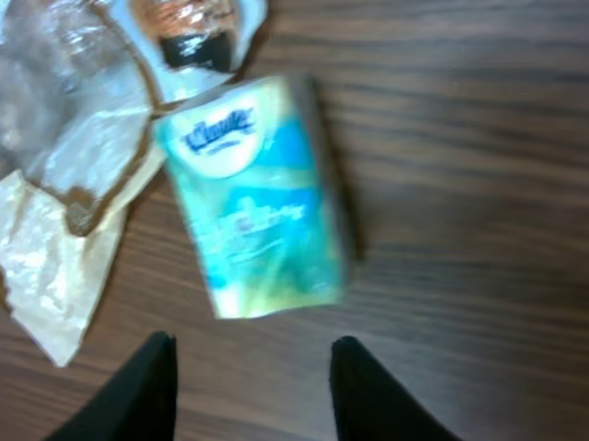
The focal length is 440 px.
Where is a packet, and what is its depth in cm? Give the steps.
Location: (240, 142)
Edges: (226, 88), (284, 309)
Size in the image = √((284 - 226)² + (309 - 88)²) = 228 px
Real size ≈ 7.5 cm
Depth = focal length × real size / size in the image = 440 × 7.5 / 228 = 14.5 cm
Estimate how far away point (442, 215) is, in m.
0.145
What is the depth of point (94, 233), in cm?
19.4
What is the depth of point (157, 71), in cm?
16.2
